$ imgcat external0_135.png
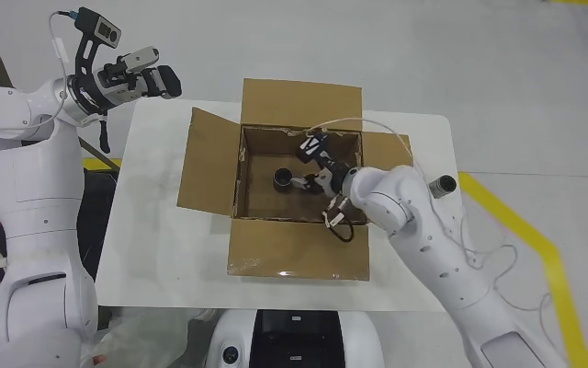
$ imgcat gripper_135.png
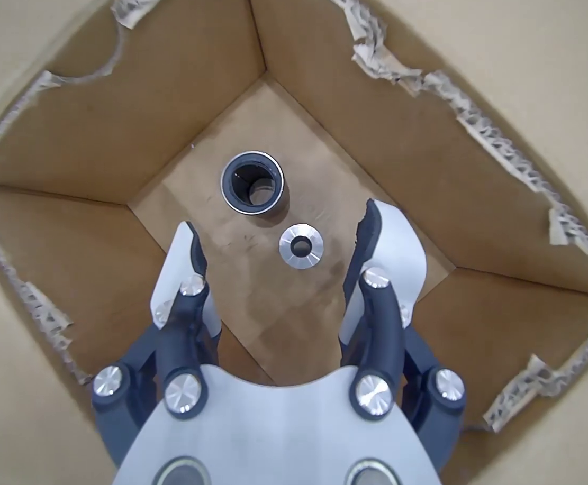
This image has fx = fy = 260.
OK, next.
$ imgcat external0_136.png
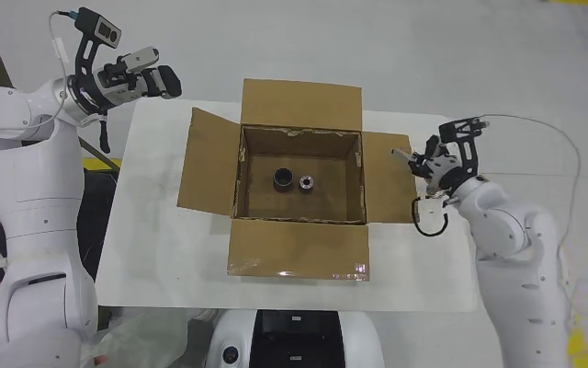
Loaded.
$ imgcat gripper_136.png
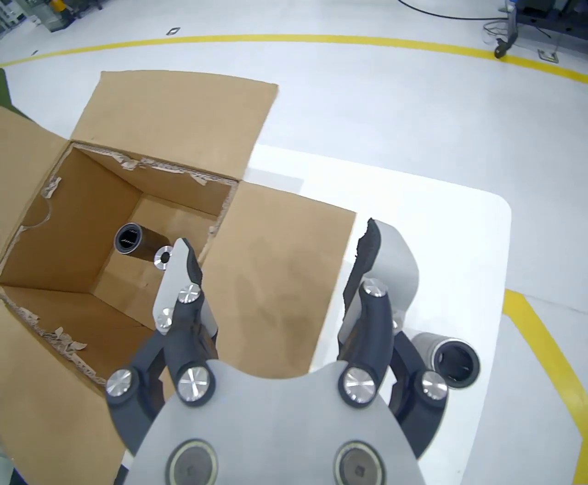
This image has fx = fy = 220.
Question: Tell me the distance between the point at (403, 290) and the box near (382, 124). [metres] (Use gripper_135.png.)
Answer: 0.126

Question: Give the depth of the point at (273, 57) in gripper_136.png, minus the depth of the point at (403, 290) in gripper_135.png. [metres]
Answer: 1.443

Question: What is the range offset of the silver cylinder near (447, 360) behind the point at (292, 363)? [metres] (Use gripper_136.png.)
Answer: 0.060

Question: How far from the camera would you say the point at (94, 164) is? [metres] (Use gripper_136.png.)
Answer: 0.342

